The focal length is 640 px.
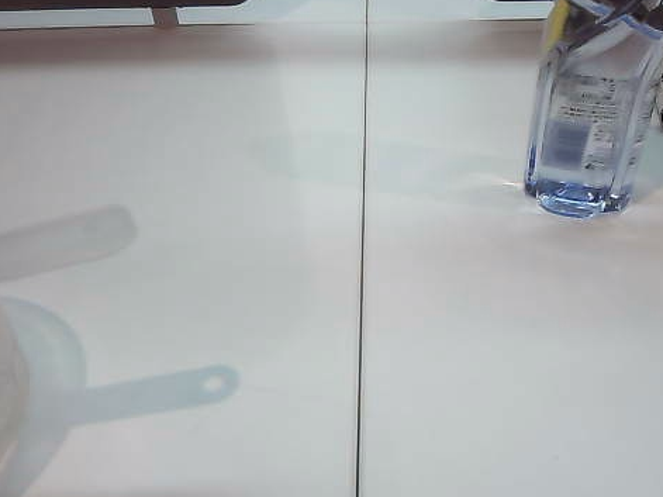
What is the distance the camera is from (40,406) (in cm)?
27.0

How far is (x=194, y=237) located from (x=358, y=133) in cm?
15.4

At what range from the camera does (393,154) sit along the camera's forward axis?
0.43m

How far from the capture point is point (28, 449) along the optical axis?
25.2 centimetres

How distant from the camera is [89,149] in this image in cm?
45.6

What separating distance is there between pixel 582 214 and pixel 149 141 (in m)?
0.29

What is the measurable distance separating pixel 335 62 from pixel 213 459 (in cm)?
41.1

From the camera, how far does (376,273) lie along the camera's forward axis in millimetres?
326

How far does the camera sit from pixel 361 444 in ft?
0.79

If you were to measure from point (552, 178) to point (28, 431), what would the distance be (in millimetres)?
286

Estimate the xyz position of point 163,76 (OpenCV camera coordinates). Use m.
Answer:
(-0.139, -0.143, 0.560)

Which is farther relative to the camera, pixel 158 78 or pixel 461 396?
pixel 158 78

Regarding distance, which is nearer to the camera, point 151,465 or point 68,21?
point 151,465

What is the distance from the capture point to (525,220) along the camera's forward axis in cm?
35.8

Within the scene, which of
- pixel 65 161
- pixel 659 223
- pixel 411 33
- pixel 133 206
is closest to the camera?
pixel 659 223

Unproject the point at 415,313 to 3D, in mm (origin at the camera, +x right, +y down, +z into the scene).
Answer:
(40, 31, 300)

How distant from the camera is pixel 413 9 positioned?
689 mm

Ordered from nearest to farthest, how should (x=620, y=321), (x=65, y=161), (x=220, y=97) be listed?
(x=620, y=321), (x=65, y=161), (x=220, y=97)

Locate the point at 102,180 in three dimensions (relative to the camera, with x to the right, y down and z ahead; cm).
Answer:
(-14.4, -4.2, 42.2)

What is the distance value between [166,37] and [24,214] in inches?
12.18

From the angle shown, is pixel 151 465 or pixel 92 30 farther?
pixel 92 30

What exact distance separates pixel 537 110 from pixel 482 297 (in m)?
0.12

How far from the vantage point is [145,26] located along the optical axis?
0.67 metres
